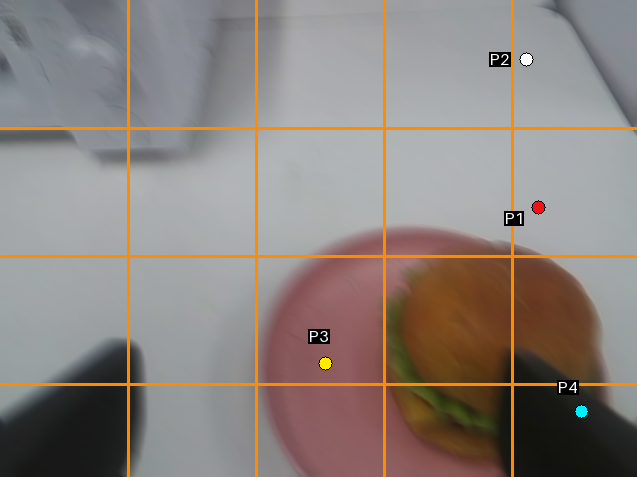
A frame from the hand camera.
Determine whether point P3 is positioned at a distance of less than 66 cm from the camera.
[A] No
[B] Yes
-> [B]
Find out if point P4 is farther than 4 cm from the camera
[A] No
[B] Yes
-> [B]
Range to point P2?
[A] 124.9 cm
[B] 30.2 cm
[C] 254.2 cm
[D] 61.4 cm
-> [D]
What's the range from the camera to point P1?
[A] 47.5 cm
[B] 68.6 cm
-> [A]
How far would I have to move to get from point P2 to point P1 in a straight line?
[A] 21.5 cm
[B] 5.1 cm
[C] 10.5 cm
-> [A]
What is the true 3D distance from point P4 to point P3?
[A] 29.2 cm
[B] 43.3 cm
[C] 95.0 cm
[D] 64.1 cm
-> [A]
